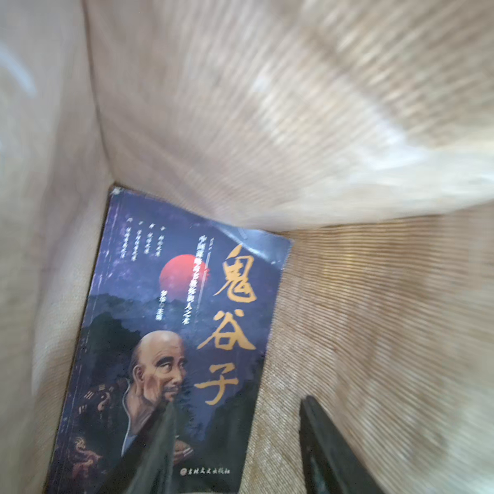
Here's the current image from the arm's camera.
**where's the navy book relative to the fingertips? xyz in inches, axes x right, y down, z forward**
-1.8, -0.1, 4.4

